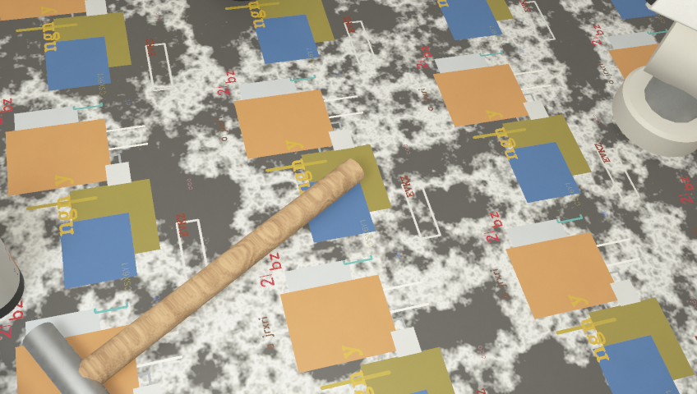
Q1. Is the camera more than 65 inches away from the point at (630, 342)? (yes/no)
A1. no

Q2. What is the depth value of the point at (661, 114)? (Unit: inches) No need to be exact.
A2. 30

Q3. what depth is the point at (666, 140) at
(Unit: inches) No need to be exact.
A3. 30

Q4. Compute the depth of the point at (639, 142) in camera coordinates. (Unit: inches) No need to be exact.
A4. 30

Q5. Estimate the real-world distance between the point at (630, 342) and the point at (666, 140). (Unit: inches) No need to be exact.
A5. 9

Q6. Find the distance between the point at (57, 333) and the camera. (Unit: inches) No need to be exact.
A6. 23

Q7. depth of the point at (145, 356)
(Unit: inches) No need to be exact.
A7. 24

